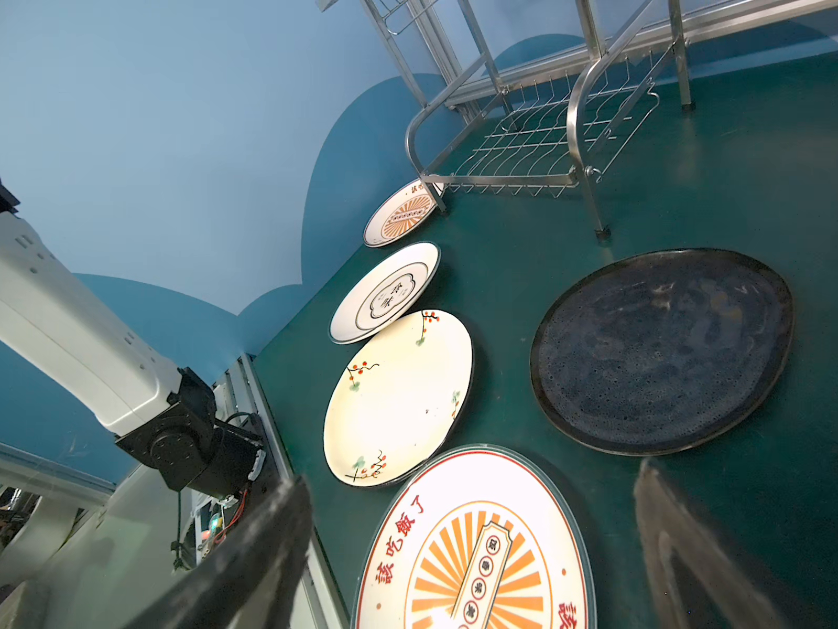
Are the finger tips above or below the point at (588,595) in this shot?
The finger tips appear above the point at (588,595) in the shot.

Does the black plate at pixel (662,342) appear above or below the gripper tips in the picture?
The black plate at pixel (662,342) appears above the gripper tips in the picture.

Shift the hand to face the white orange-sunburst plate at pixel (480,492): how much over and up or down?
You'd go 16 mm right and 176 mm down.

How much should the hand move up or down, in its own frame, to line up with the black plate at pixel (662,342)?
Shift 76 mm down.

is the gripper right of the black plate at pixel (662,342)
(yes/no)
No

